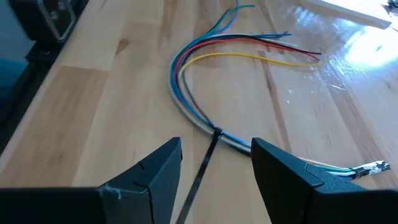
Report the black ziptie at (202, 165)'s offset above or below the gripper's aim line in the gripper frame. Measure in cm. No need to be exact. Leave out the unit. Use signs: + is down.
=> 4
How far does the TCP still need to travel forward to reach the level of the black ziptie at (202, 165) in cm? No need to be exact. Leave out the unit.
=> 5
